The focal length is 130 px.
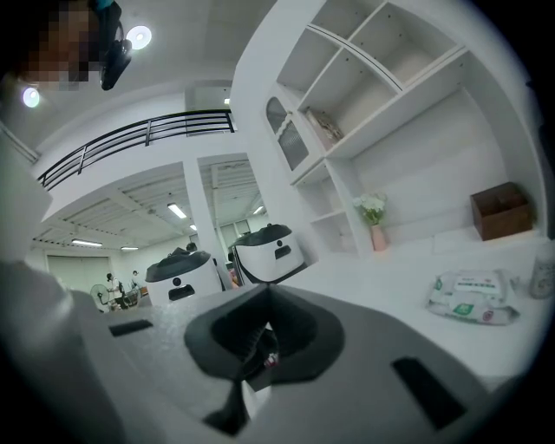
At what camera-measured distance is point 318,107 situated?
560 millimetres

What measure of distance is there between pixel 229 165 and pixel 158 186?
1.45 m

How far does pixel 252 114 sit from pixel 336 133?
128.4 cm

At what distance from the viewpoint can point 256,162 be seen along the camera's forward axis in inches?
65.29

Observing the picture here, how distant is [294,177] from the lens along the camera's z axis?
744 millimetres

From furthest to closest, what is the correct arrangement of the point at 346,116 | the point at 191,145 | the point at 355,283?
the point at 191,145
the point at 346,116
the point at 355,283

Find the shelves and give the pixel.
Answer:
[381,78]

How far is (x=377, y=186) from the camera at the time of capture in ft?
1.82

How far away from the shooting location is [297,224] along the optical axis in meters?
1.25

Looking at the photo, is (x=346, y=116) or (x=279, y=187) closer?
(x=346, y=116)

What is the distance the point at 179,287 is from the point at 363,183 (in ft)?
4.06

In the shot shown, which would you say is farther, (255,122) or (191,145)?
(191,145)

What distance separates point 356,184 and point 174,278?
1175mm

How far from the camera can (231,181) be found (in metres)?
2.99

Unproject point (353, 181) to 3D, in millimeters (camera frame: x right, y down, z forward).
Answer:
(408, -205, 585)

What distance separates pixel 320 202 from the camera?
2.713 feet

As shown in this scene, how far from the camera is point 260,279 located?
94.9 centimetres

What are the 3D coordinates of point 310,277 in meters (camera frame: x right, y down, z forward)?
(0.179, 0.266, 0.584)
